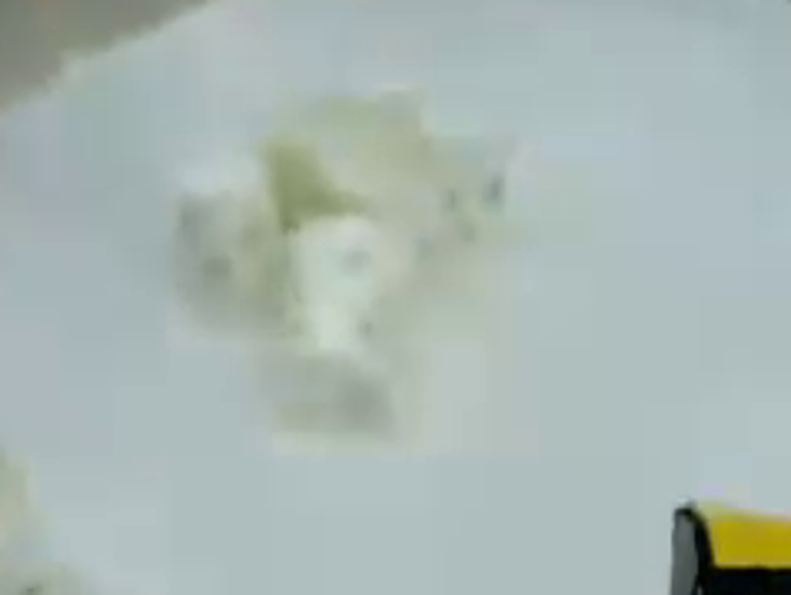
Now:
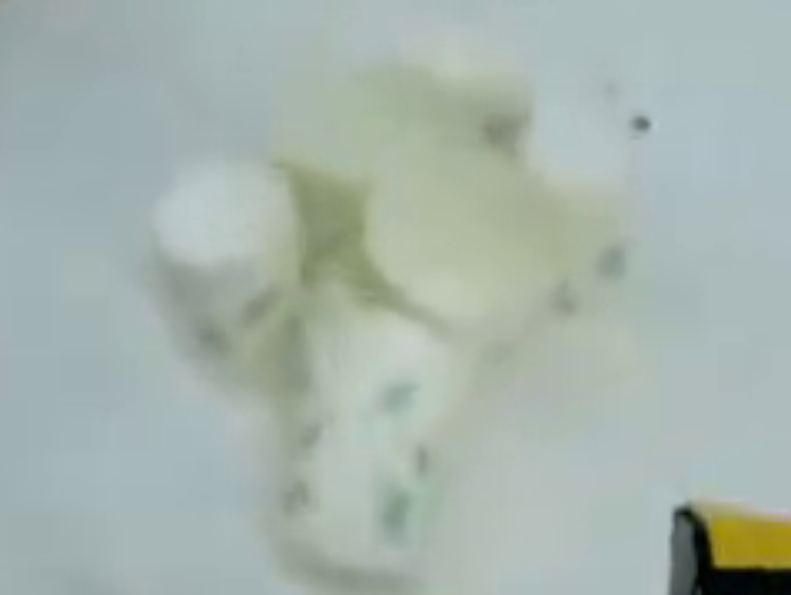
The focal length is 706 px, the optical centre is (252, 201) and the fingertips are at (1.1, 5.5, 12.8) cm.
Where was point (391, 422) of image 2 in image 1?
[354, 279]
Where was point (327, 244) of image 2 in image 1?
[298, 205]
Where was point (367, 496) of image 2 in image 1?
[344, 313]
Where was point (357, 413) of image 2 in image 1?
[328, 274]
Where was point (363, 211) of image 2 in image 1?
[319, 159]
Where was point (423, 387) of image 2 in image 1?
[375, 254]
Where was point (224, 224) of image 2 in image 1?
[224, 179]
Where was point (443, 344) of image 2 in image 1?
[384, 225]
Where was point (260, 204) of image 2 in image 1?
[247, 168]
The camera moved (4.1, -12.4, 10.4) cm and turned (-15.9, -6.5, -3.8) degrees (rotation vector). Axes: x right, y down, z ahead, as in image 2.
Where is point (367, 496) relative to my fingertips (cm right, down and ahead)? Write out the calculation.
Same point in image 1: (344, 313)
Lens distortion: large, but it has little effect on this depth
With the camera's turn undone = (344, 313) rotated by (15.9, 6.5, 3.8) degrees = (425, 125)
Parallax in y = 125 - 496 = -371 px
Pixels from centre = 125 - 201 = -76 px
Depth = (focal length × move down - pixels from centre × move ahead) / parallax = (706 × (-12.4) - (-76) × 10.4) / (-371) = (-8754.4 - (-790.4)) / (-371) = -7964 / (-371) = 21.5 cm
Right of the camera ≈ 3.8 cm
Down from the camera ≈ 9.7 cm
Offset = (right, down, depth) - fingertips = (3.8, 9.7, 21.5) - (1.1, 5.5, 12.8) = (2.7, 4.2, 8.7) cm
Between the fingers? no
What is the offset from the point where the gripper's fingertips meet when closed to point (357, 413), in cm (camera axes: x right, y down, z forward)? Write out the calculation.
Same point in image 1: (328, 274)
Lens distortion: small
With the camera's turn undone = (328, 274) rotated by (15.9, 6.5, 3.8) degrees = (413, 84)
Parallax in y = 84 - 413 = -329 px
Pixels from centre = 84 - 201 = -117 px
Depth = (focal length × move down - pixels from centre × move ahead) / parallax = (706 × (-12.4) - (-117) × 10.4) / (-329) = (-8754.4 - (-1216.8)) / (-329) = -7537.6 / (-329) = 22.9 cm
Right of the camera ≈ 3.5 cm
Down from the camera ≈ 7.2 cm
Offset = (right, down, depth) - fingertips = (3.5, 7.2, 22.9) - (1.1, 5.5, 12.8) = (2.4, 1.7, 10.1) cm
Between the fingers? no
